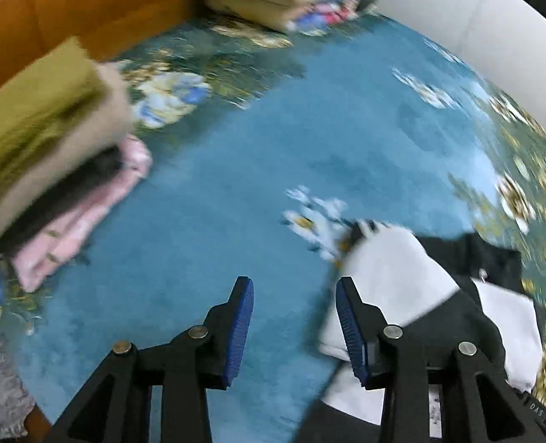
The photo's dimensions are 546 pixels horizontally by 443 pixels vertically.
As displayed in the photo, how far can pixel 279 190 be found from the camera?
37.3cm

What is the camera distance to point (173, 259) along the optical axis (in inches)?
12.26

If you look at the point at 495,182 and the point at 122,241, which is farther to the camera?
the point at 495,182

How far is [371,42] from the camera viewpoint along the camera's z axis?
2.259 feet

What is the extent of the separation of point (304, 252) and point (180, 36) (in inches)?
29.12

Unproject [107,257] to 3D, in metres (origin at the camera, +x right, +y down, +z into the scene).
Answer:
(-0.230, 0.050, 0.302)

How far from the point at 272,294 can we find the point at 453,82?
3.004ft

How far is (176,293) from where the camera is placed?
29.1 cm

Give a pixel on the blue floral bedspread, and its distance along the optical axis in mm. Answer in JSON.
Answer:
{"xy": [294, 131], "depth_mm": 434}

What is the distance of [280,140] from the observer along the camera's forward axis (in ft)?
1.382

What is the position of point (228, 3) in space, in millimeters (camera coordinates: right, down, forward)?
(-169, -729, 625)

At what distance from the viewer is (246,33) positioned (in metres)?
0.627

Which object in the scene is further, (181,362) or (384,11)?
(384,11)

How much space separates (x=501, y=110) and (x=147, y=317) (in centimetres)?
119.5

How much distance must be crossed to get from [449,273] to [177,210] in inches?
15.85

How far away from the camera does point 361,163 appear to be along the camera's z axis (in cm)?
40.8

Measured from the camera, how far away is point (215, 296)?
294mm

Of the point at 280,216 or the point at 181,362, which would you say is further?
the point at 280,216

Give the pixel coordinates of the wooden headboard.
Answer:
(63, 1)
